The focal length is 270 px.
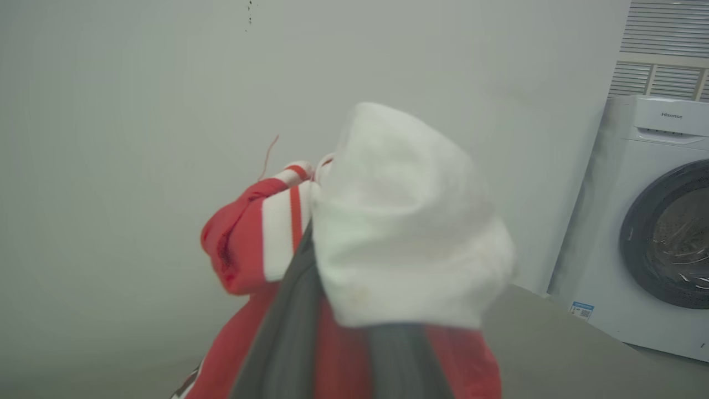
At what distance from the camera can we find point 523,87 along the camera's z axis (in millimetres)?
706

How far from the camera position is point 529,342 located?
0.445 m

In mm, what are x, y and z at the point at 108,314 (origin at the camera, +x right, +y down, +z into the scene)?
(-436, 223, 463)

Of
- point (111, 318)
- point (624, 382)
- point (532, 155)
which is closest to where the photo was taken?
point (624, 382)

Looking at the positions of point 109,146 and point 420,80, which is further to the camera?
point 420,80

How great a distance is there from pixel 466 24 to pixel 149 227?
76.9 cm

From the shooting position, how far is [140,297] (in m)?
0.478

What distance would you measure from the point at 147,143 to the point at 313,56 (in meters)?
0.316

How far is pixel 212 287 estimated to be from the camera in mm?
525

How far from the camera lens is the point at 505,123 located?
731mm

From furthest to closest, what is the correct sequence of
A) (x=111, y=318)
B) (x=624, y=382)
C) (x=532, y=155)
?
(x=532, y=155)
(x=111, y=318)
(x=624, y=382)

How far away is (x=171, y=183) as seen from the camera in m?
0.454

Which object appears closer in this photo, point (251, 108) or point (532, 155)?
point (251, 108)

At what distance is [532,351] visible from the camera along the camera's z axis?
16.73 inches

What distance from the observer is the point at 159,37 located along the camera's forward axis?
40.0 cm

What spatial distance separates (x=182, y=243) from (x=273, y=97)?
31.0 centimetres

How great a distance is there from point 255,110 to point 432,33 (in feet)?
1.351

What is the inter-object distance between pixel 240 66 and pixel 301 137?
0.155 m

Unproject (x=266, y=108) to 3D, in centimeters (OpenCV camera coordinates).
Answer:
(-15.5, -14.6, 48.6)

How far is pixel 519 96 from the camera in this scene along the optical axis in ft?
2.330

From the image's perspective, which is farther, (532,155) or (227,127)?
(532,155)

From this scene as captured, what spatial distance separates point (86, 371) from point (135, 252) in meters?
0.189

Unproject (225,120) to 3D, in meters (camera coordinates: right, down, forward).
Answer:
(-0.219, -0.120, 0.464)
